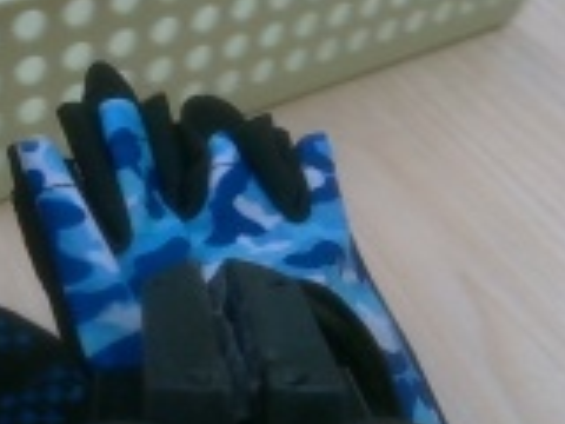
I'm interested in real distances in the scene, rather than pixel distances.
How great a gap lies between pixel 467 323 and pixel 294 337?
7.21 inches

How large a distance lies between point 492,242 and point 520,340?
0.040 meters

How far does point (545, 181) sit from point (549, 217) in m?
0.018

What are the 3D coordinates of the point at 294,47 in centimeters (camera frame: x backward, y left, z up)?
(-28.4, -0.3, 5.8)

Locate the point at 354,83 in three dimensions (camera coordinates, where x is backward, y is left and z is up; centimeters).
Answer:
(-32.8, -2.8, 5.2)

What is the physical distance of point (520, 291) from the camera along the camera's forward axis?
27.1cm

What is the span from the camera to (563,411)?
242 millimetres

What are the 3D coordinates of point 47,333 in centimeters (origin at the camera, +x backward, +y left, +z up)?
(-20.7, 6.6, -3.4)

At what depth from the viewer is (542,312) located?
266 millimetres

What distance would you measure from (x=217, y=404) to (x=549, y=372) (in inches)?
7.84

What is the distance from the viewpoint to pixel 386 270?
0.868 ft

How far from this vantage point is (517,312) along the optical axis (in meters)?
0.264

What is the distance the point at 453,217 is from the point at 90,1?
5.87 inches

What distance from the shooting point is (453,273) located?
0.270m

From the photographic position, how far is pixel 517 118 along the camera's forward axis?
1.091ft

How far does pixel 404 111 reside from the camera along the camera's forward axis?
321 millimetres

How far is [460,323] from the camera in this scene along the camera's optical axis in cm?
25.6
